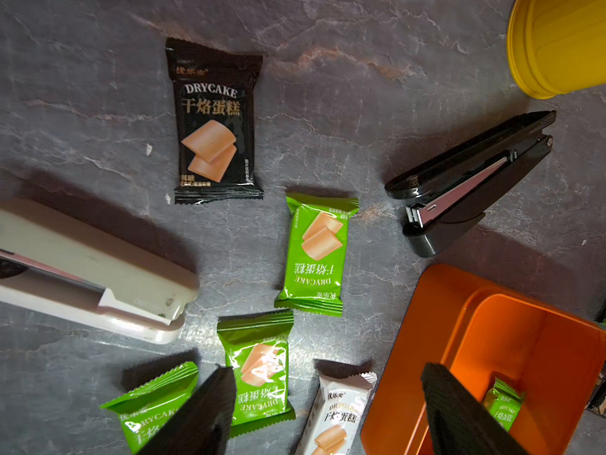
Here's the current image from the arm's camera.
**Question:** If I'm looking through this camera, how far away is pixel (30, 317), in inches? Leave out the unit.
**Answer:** 6.9

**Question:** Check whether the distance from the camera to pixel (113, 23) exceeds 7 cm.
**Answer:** yep

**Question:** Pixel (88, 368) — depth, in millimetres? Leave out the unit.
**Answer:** 187

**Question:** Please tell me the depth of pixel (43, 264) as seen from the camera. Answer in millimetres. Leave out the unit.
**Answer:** 146

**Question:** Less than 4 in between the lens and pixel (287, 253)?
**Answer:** nope

